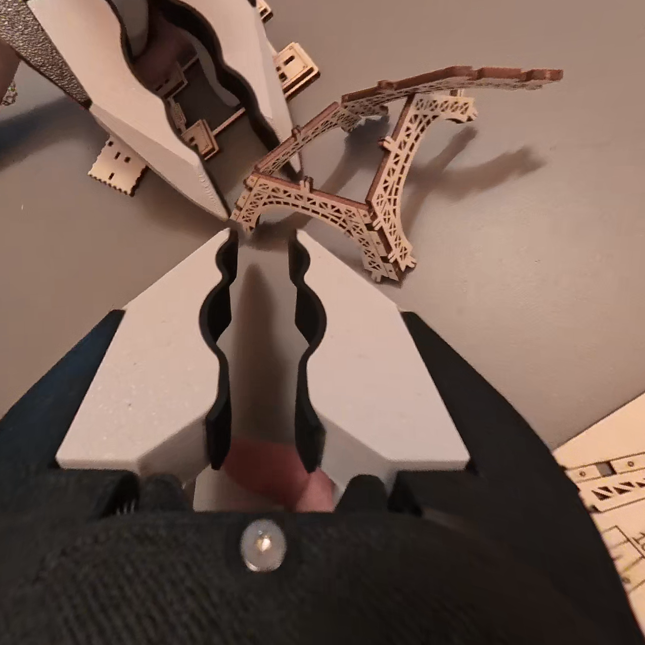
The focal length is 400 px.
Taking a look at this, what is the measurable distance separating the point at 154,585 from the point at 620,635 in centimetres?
5.4

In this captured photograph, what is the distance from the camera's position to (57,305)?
0.203 meters

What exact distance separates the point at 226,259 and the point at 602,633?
0.101 m

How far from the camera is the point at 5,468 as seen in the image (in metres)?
0.058

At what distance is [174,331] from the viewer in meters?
0.084

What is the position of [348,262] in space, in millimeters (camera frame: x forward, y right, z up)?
(150, 9, 24)

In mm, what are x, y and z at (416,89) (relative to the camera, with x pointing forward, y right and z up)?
(118, 28, 72)

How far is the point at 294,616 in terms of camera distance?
4.9cm

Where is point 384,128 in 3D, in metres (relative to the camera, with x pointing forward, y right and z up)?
(0.155, 0.024, 0.079)

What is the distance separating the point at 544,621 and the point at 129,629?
45mm

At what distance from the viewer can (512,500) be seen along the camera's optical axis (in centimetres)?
6.7

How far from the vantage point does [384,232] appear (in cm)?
12.9

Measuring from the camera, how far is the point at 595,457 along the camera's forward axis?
11.6 cm

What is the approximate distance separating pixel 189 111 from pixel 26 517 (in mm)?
205

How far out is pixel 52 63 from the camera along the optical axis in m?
0.118

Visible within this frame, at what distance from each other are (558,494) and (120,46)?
0.572 ft

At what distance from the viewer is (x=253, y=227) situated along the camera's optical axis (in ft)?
0.524
